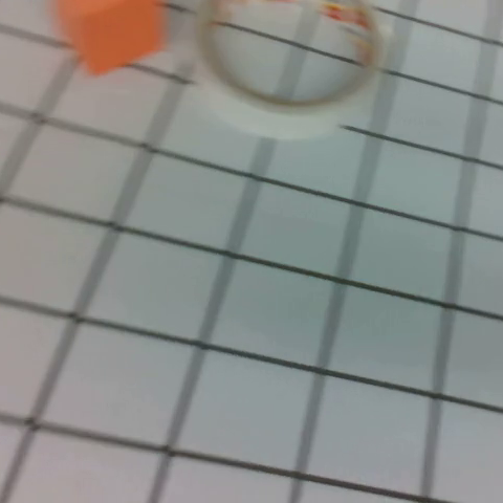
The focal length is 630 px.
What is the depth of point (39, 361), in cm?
23.5
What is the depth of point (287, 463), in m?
0.237
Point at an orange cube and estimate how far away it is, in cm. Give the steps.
Location: (109, 31)
Edges: (65, 37), (163, 37)
Size in pixels = 163 − 65 = 98 px
Real size ≈ 4.4 cm
Depth = focal length × real size / size in pixels = 630 × 4.4 / 98 = 28.3 cm
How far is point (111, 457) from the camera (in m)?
0.226
